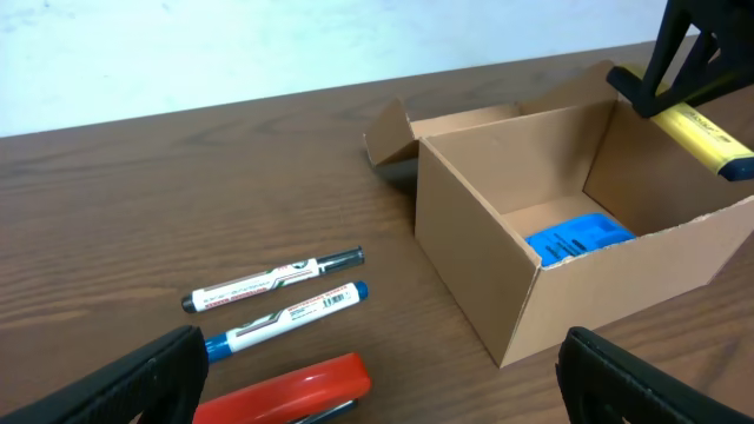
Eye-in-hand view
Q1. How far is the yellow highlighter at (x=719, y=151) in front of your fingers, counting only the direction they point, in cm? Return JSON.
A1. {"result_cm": 15.1}

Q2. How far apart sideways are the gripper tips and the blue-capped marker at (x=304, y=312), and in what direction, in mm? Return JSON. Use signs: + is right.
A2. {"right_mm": -52}

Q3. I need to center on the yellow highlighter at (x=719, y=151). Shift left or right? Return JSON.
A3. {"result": "right"}

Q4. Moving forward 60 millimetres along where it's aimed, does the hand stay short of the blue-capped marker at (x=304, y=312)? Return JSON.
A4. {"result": true}

